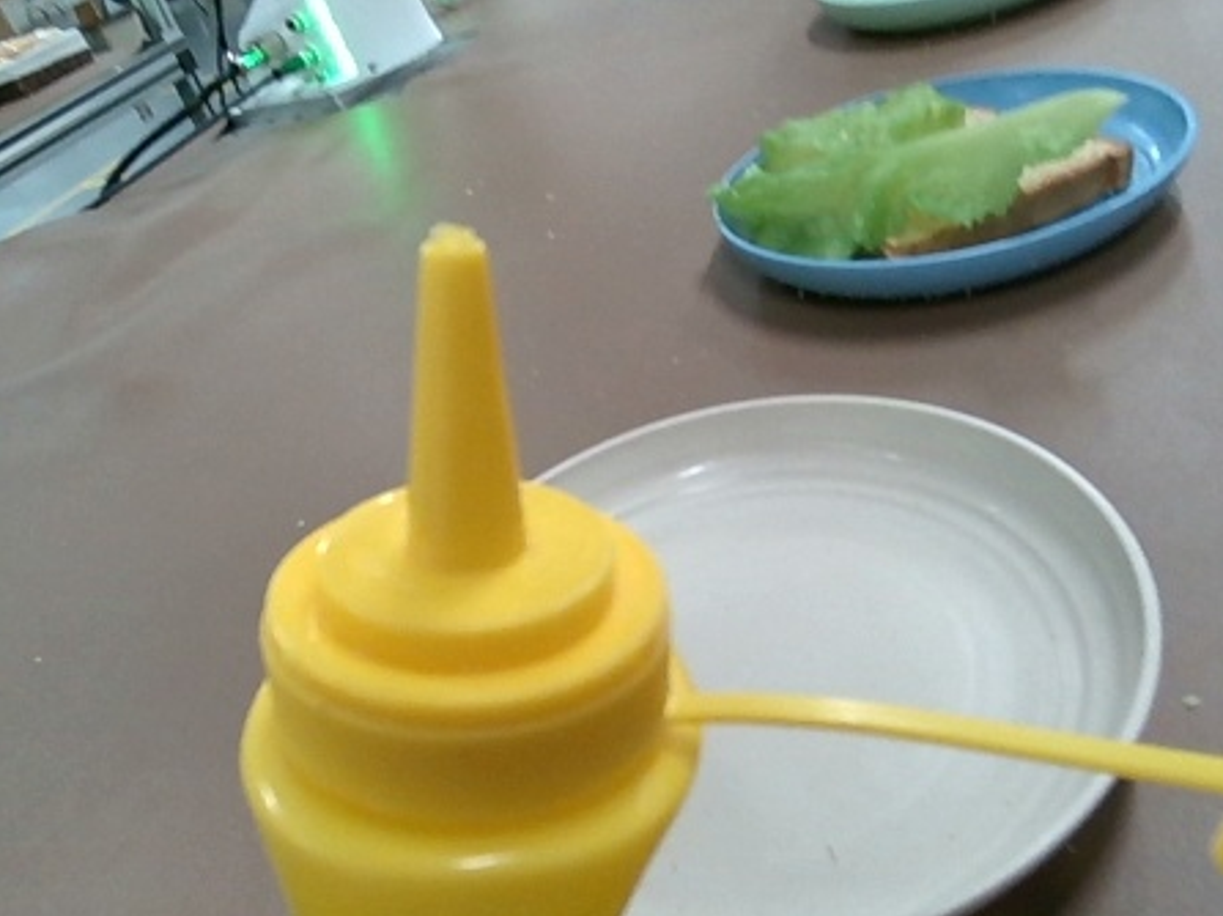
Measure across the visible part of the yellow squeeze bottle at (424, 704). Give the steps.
Real size ~ 4.1 cm
Edge pixels: (261, 632), (674, 816)
Size in the image = sqrt((674 - 261)**2 + (816 - 632)**2) = 452 px
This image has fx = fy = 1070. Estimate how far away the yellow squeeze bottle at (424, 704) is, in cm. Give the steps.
Depth = focal length * real size / size in the image = 1070 * 4.1 / 452 = 9.7 cm
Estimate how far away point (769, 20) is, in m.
0.806
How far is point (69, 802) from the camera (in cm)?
33.1
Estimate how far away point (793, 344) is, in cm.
42.2
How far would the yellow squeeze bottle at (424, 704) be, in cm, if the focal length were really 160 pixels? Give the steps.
Depth = focal length * real size / size in the image = 160 * 4.1 / 452 = 1.5 cm
